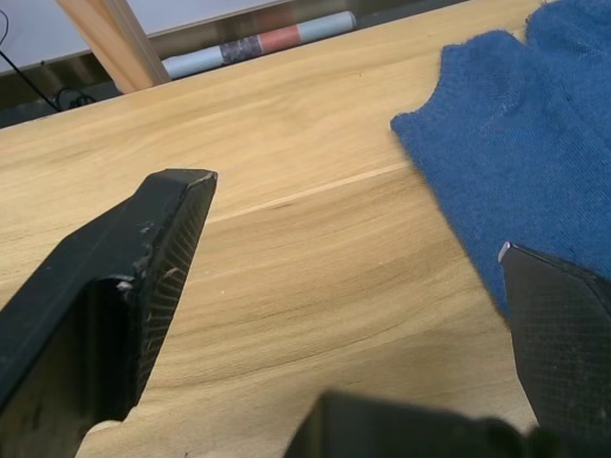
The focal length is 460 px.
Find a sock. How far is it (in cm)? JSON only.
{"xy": [517, 172], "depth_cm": 21.4}
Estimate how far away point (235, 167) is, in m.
0.276
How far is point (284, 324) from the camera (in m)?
0.223
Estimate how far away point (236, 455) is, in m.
0.197
